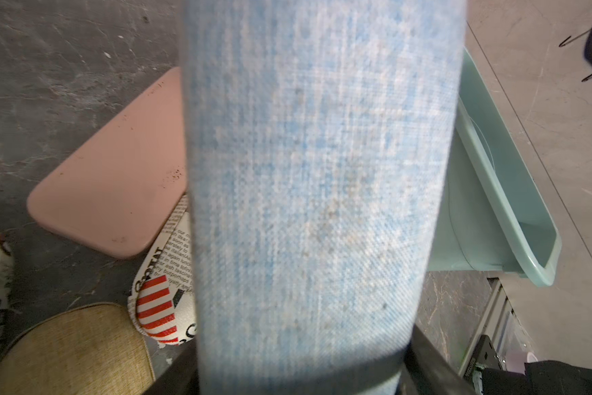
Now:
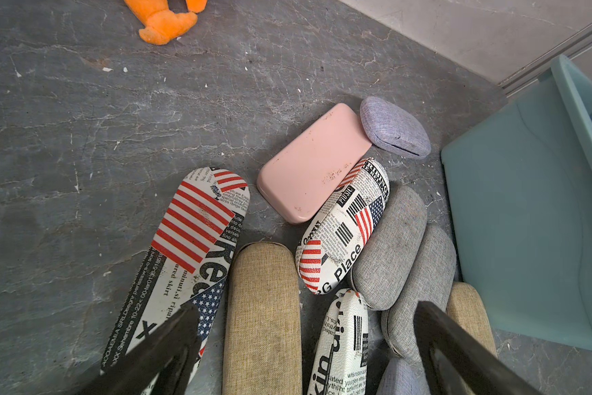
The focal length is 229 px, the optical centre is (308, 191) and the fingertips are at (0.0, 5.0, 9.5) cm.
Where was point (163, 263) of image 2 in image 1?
out of view
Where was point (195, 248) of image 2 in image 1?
out of view
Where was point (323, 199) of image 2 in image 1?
[166, 211]
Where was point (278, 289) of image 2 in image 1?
[98, 380]
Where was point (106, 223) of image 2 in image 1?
out of view
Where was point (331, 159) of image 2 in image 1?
[170, 151]
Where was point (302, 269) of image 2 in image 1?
[145, 326]
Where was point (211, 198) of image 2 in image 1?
out of view
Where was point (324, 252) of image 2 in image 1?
[175, 289]
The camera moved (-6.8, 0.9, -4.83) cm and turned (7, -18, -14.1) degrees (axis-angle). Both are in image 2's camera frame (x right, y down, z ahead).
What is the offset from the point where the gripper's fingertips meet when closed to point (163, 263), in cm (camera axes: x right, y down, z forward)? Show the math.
Match in image 1: out of view, so can't triangulate
Estimated depth ≈ 16.5 cm
Right of the camera ≈ -10.5 cm
Down from the camera ≈ 4.9 cm
From the fingertips = (right, down, depth) − fingertips = (-10.5, 4.9, 16.5) − (0.0, 5.0, 9.5) = (-10.5, -0.1, 7.0) cm
Would closing now pinch that exact spot? no
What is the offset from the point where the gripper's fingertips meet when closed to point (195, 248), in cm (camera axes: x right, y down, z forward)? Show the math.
Match in image 1: out of view, so can't triangulate
Estimated depth ≈ 17.3 cm
Right of the camera ≈ -8.5 cm
Down from the camera ≈ 4.1 cm
From the fingertips = (right, down, depth) − fingertips = (-8.5, 4.1, 17.3) − (0.0, 5.0, 9.5) = (-8.5, -0.9, 7.8) cm
Would closing now pinch that exact spot? no
